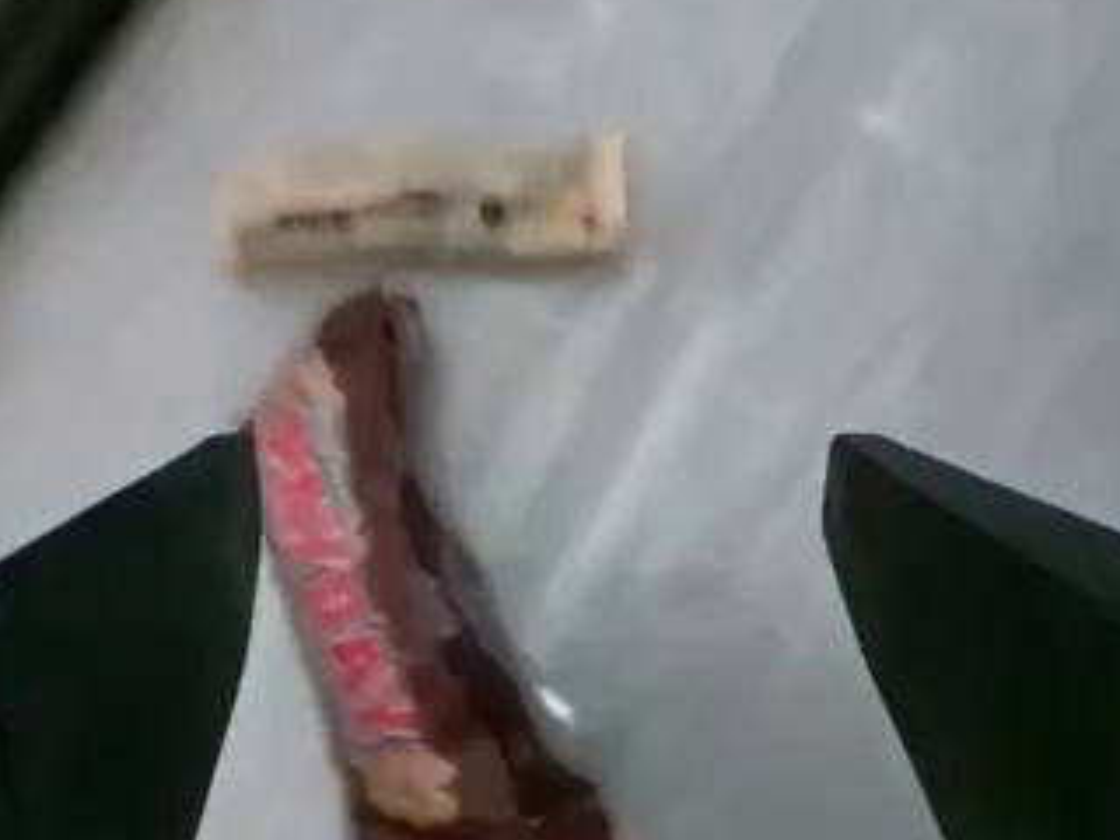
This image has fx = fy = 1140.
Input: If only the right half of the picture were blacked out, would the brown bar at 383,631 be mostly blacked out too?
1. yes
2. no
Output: 2
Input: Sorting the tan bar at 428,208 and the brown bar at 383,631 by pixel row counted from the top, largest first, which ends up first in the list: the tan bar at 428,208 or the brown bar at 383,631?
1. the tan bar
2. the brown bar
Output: 2
